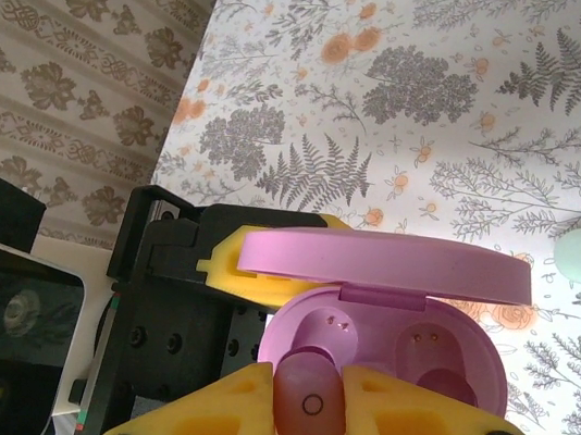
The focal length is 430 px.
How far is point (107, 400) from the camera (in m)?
0.122
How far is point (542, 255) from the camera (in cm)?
33.5
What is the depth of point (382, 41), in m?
0.474
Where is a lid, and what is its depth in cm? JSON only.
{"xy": [415, 264], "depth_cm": 7.1}
